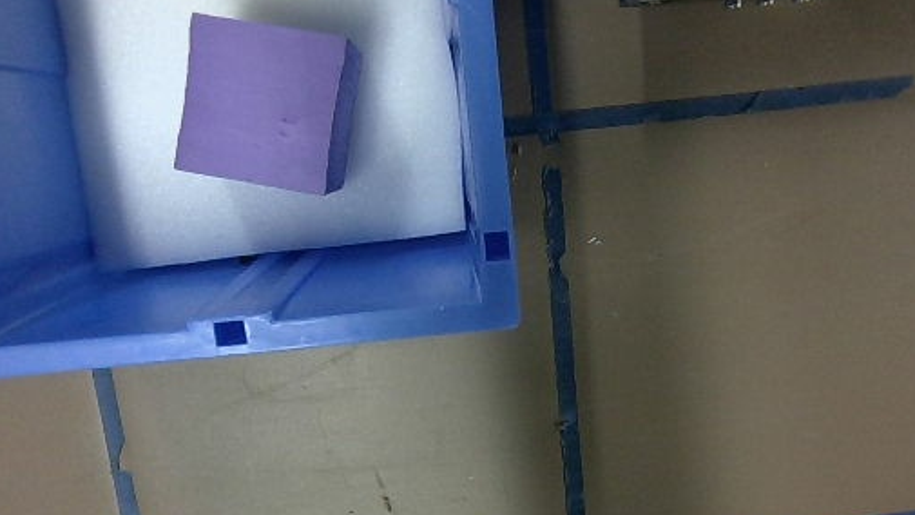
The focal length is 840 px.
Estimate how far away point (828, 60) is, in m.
0.41
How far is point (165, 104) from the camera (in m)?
0.37
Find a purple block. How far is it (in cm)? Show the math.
Pixel: (267, 104)
Opposite edges: (255, 183), (277, 25)
Size in the image = √((277 - 255)² + (183 - 25)²) = 160 px
Actual size ≈ 5.9 cm
Depth = focal length · actual size / size in the image = 840 · 5.9 / 160 = 31.0 cm
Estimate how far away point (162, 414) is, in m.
0.44
